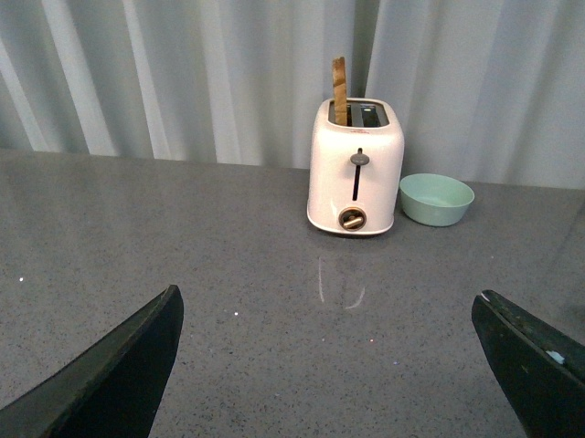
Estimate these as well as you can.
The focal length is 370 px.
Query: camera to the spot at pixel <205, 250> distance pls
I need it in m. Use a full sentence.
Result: Measured from the camera, the spot at pixel <205, 250> is 0.533 meters away.
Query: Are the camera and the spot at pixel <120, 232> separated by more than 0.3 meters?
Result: yes
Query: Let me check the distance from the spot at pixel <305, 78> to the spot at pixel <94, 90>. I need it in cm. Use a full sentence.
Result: The distance separating the spot at pixel <305, 78> and the spot at pixel <94, 90> is roughly 44.3 centimeters.
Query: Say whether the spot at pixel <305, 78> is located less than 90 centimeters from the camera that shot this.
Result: yes
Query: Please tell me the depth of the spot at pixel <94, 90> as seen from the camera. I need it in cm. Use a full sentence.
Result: The estimated depth of the spot at pixel <94, 90> from the camera is 75.3 centimeters.
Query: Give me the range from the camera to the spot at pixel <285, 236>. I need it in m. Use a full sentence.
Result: In camera coordinates, the spot at pixel <285, 236> has a depth of 0.564 meters.
